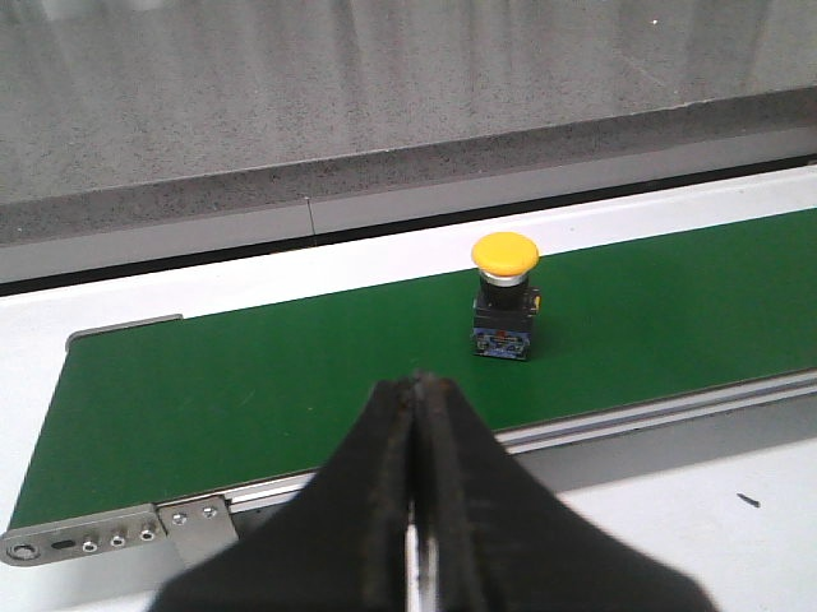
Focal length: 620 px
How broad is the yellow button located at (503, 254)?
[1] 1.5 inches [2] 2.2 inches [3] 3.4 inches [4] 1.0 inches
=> [1]
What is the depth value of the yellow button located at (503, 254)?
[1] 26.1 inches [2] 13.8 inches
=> [2]
